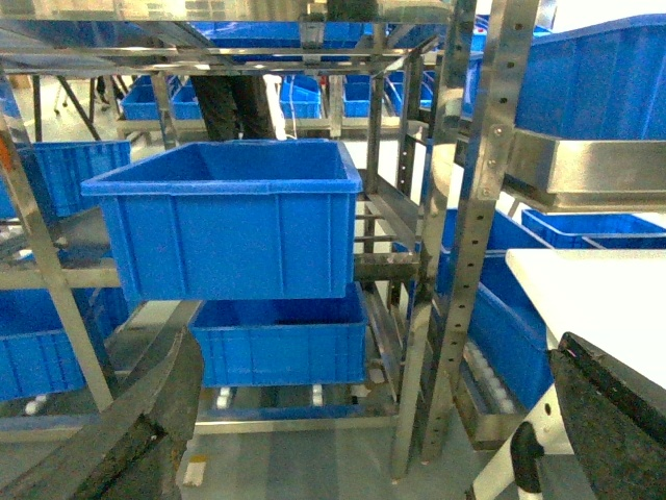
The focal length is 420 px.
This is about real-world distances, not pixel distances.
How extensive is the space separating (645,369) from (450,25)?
484 mm

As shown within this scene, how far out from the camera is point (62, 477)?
0.218ft

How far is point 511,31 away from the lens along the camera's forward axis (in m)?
0.594

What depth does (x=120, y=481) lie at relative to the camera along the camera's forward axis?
7.4 cm

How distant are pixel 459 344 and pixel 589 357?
86.2cm

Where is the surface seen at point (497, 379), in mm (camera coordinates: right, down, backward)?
(363, 279, -977)

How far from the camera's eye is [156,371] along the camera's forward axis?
0.088 metres

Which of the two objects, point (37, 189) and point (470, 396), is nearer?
point (37, 189)

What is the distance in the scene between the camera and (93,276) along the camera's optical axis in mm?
721

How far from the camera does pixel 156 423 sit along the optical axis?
0.082 meters

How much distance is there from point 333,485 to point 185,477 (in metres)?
0.391

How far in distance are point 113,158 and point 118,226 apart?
79.6 centimetres

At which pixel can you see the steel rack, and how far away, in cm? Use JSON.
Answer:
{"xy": [475, 230], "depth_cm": 76.8}

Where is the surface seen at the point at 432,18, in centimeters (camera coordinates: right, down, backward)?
(12.2, -32.7, -56.6)

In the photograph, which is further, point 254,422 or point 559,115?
point 254,422

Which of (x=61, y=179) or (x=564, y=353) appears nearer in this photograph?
(x=564, y=353)

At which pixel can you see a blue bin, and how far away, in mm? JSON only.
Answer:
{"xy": [234, 219], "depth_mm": 539}

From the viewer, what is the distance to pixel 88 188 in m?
0.517

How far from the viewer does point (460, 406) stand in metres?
0.965
